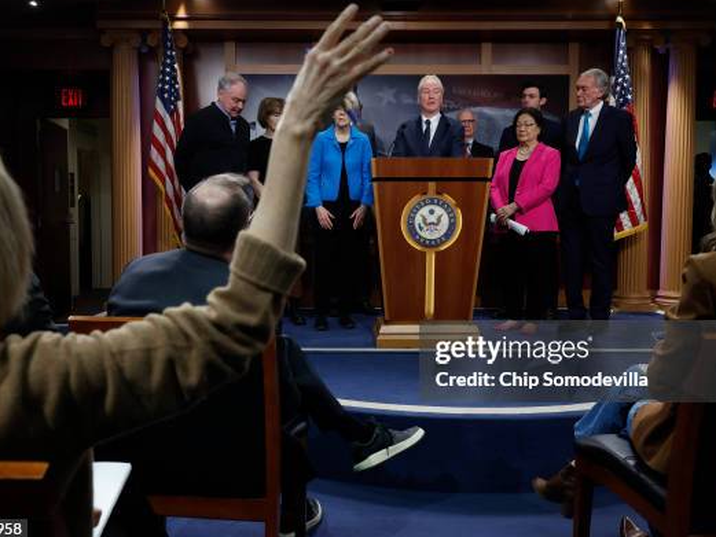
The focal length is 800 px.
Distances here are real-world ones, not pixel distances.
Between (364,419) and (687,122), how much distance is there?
4665mm

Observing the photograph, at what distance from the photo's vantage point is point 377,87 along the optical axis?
20.2 feet

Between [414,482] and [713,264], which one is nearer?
[713,264]

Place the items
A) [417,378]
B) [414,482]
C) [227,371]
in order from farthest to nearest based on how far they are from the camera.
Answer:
[417,378]
[414,482]
[227,371]

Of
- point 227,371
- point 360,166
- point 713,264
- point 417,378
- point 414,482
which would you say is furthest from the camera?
point 360,166

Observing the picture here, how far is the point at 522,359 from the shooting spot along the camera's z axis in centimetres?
388

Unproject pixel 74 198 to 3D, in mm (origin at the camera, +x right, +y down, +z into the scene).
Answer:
(-2962, -733, 8267)

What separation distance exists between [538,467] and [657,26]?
14.0 feet

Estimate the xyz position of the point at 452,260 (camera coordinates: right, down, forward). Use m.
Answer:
(0.47, -0.04, 3.92)

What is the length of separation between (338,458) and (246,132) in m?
2.63

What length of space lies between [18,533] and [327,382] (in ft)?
8.92

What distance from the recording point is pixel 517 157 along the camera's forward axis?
174 inches

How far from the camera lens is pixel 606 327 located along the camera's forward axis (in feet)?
14.6

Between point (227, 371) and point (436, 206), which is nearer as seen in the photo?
point (227, 371)

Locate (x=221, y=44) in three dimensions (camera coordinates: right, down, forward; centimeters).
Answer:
(-106, -175, 618)

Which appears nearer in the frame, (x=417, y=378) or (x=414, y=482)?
(x=414, y=482)

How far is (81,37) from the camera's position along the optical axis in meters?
6.39

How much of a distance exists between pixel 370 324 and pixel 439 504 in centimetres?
226

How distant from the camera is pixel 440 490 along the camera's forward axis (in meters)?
2.80

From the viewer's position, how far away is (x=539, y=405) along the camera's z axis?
2976mm

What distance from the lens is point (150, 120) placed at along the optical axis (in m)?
6.19

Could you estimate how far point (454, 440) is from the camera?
9.23 ft

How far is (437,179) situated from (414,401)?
1249mm
